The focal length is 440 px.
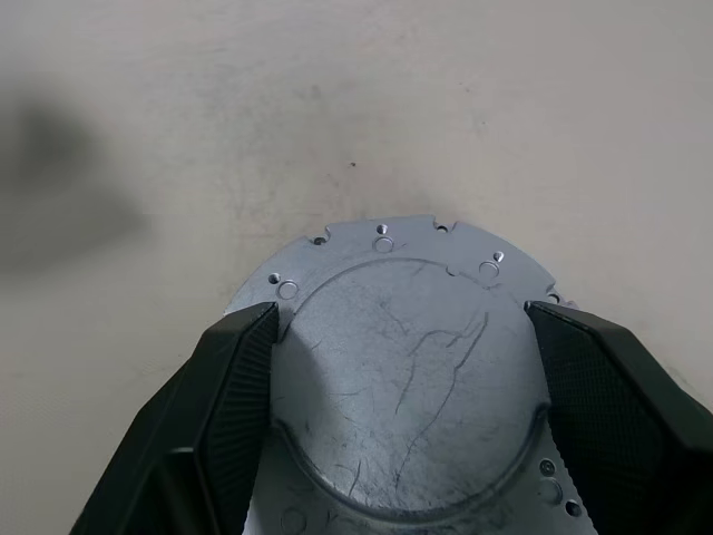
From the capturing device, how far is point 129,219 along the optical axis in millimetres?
146

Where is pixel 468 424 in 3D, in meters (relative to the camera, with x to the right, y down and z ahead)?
(0.023, 0.031, 0.085)

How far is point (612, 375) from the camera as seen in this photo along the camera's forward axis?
0.222 feet

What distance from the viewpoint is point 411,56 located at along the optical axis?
187 millimetres

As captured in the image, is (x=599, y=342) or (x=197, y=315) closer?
(x=599, y=342)

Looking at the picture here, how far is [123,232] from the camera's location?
14.3cm

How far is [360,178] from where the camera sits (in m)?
0.158

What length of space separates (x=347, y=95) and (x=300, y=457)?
0.140 meters

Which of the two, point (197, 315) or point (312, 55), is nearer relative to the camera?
point (197, 315)

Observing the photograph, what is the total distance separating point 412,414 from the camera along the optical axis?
0.086 meters

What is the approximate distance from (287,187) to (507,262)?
0.082m

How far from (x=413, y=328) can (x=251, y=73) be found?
138 millimetres

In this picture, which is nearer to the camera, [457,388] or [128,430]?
[128,430]

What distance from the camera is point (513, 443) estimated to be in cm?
8.3

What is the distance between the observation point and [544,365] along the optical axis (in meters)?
0.090

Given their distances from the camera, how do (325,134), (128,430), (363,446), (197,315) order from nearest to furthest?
(128,430) < (363,446) < (197,315) < (325,134)

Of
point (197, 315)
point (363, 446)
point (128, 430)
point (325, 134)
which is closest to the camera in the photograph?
point (128, 430)

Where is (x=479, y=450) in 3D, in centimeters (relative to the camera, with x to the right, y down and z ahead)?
(2.4, 3.5, 8.2)

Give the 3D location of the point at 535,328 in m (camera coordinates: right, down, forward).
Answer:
(0.040, 0.013, 0.095)

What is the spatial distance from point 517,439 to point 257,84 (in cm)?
15.8

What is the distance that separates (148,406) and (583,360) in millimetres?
71

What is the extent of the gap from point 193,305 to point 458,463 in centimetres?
8.8

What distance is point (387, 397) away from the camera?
8.8cm
